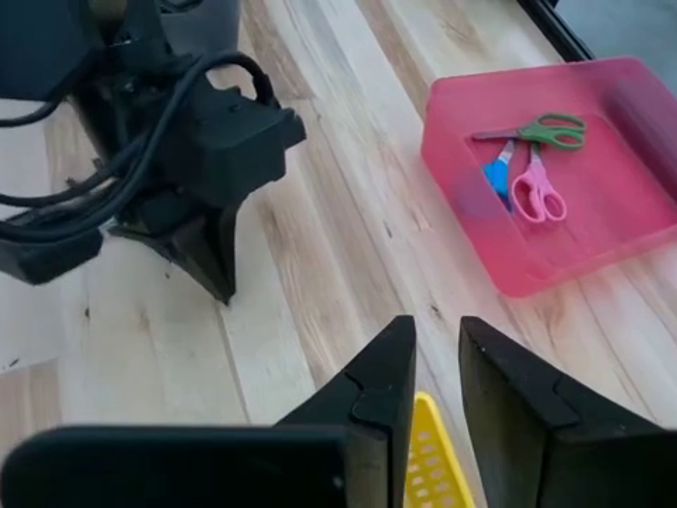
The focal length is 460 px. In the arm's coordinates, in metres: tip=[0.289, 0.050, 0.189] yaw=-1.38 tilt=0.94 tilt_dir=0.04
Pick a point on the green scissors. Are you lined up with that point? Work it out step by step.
Green scissors: at (556, 129)
Spot straight below the gripper: (344, 464)
Gap right in the picture ≈ 0.194 m
Gap up in the picture ≈ 0.319 m
Picture right, in the arm's axes = (cos(yaw), sin(yaw)) = (cos(-1.38), sin(-1.38)) = (0.190, -0.982)
Picture up, in the arm's axes = (-sin(yaw), cos(yaw)) = (0.982, 0.190)
Move = gap right * picture right + gap up * picture up = 0.194 * (0.190, -0.982) + 0.319 * (0.982, 0.190) = (0.350, -0.130) m
Goal = tip + move = (0.289, 0.050) + (0.350, -0.130) = (0.639, -0.080) m
Distance to move = sqrt(0.350^2 + (-0.130)^2) = 0.373 m
Lined up (within 0.02 m)? 0.373 >= 0.02, so no
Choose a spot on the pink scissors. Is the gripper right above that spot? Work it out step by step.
Pink scissors: at (538, 199)
Spot straight below the gripper: (344, 464)
Gap right in the picture ≈ 0.158 m
Gap up in the picture ≈ 0.222 m
Picture right, in the arm's axes = (cos(yaw), sin(yaw)) = (cos(-1.38), sin(-1.38)) = (0.190, -0.982)
Picture up, in the arm's axes = (-sin(yaw), cos(yaw)) = (0.982, 0.190)
Move = gap right * picture right + gap up * picture up = 0.158 * (0.190, -0.982) + 0.222 * (0.982, 0.190) = (0.248, -0.113) m
Goal = tip + move = (0.289, 0.050) + (0.248, -0.113) = (0.537, -0.063) m
Distance to move = sqrt(0.248^2 + (-0.113)^2) = 0.273 m
Lined up (within 0.02 m)? 0.273 >= 0.02, so no
